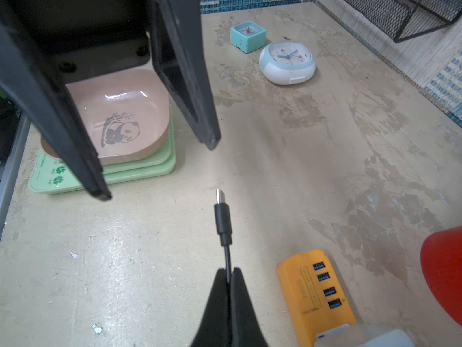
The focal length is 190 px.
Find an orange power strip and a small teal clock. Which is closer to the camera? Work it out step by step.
Orange power strip: pixel (317, 302), depth ≈ 18.6 cm
Small teal clock: pixel (247, 35), depth ≈ 42.4 cm
Compare the depths: 18.6 < 42.4
Closer: orange power strip
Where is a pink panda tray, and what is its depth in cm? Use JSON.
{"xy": [122, 105], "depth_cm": 29.2}
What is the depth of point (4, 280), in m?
0.212
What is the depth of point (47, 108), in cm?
6.8
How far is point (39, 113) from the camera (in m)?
0.068
